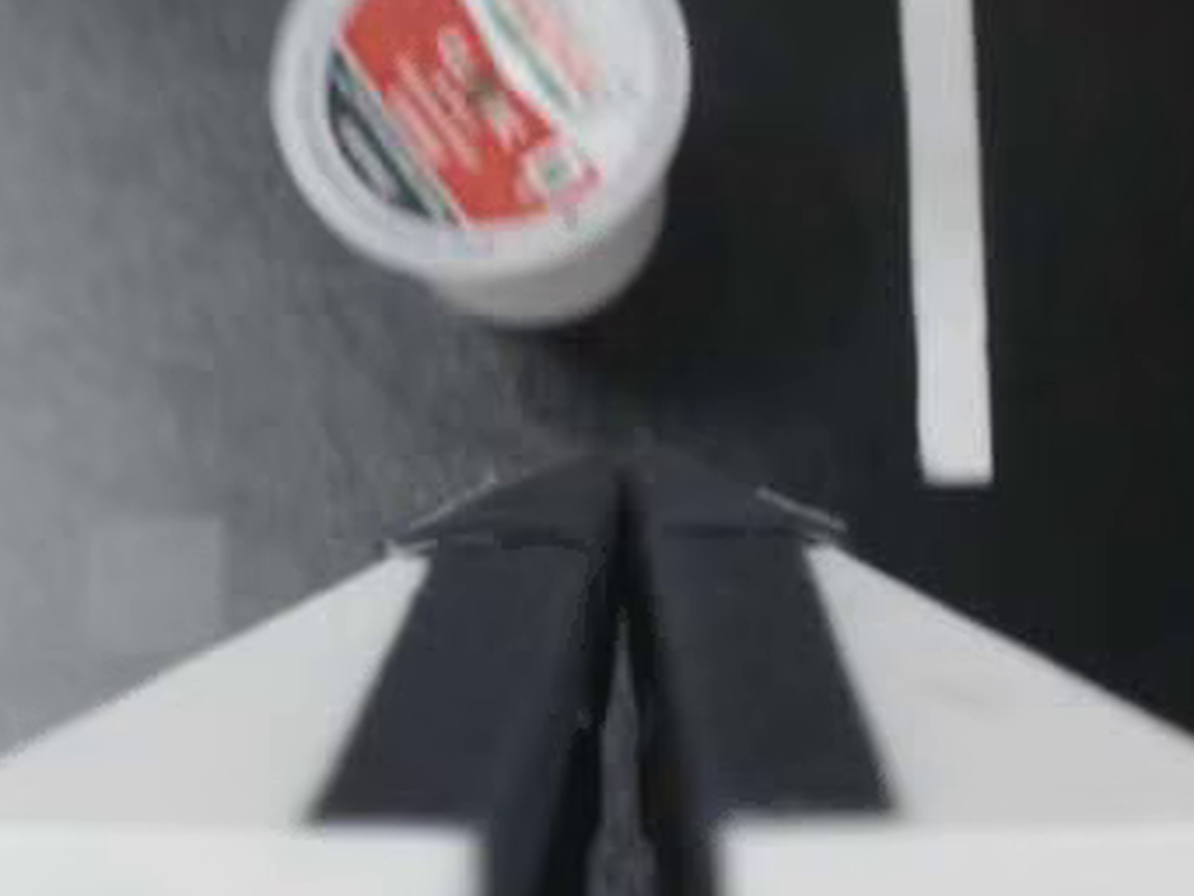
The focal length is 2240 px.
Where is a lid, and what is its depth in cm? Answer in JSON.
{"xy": [484, 54], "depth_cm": 26.6}
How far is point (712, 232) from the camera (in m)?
0.30
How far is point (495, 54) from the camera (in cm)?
26.6
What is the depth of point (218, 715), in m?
0.08
